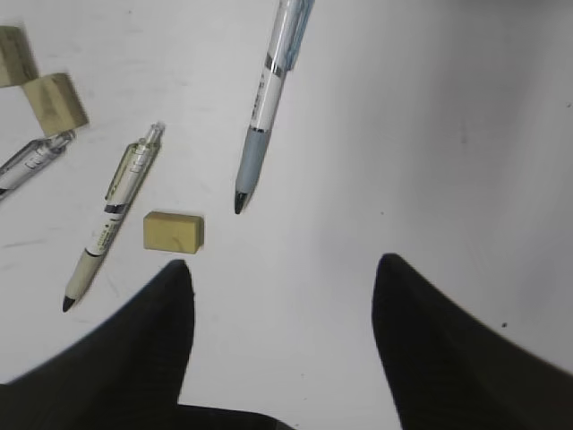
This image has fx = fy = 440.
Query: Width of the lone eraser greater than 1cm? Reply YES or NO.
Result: YES
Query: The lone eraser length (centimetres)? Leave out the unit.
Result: 3.6
